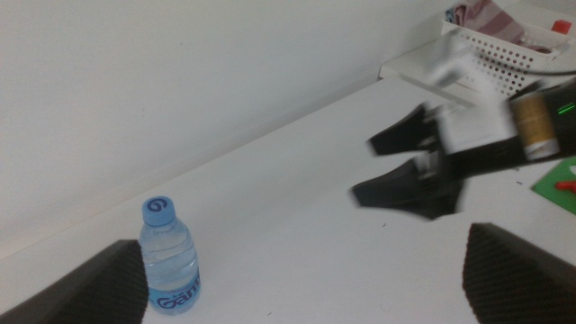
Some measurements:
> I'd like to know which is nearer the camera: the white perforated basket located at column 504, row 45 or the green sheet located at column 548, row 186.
green sheet
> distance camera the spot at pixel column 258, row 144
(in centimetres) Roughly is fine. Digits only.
76
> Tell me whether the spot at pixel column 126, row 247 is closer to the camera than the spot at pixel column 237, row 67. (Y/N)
Y
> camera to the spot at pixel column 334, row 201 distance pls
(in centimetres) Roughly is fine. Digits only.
66
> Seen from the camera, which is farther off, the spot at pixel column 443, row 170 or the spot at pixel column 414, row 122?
spot at pixel column 414, row 122
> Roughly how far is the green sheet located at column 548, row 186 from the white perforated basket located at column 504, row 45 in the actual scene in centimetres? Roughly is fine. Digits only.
36
